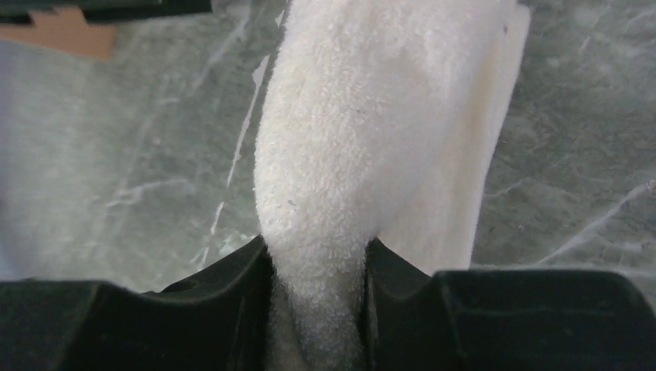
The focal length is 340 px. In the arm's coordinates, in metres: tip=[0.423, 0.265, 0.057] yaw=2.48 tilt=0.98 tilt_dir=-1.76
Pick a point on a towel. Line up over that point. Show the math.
Towel: pixel (394, 75)
Where the gripper would land: (371, 214)
Gap right in the image ≈ 0.041 m
Gap up in the image ≈ 0.057 m
Image right, in the arm's axes = (cos(yaw), sin(yaw)) = (cos(2.48), sin(2.48)) = (-0.789, 0.614)
Image up, in the arm's axes = (-sin(yaw), cos(yaw)) = (-0.614, -0.789)
Move = gap right × image right + gap up × image up = 0.041 × (-0.789, 0.614) + 0.057 × (-0.614, -0.789) = (-0.067, -0.020) m
Goal = tip + move = (0.423, 0.265) + (-0.067, -0.020) = (0.356, 0.245) m
Length of the move = √((-0.067)² + (-0.020)²) = 0.070 m
Already lined up (within 0.02 m)? 0.070 ≥ 0.02, so no
